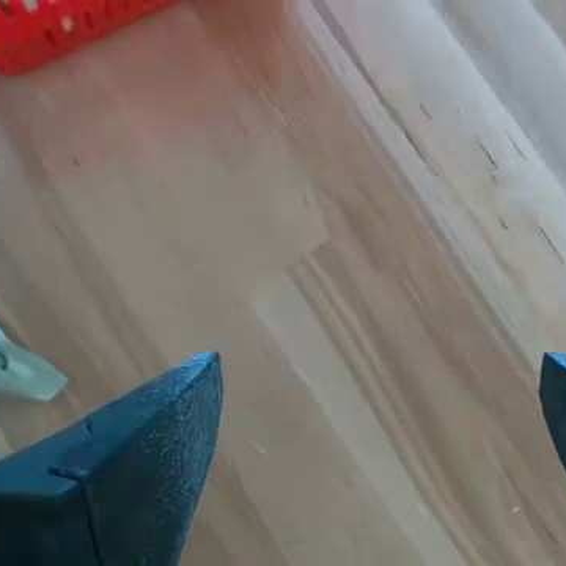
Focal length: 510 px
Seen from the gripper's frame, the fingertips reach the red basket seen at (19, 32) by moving 10.9 cm left, 7.4 cm up and 7.8 cm forward.
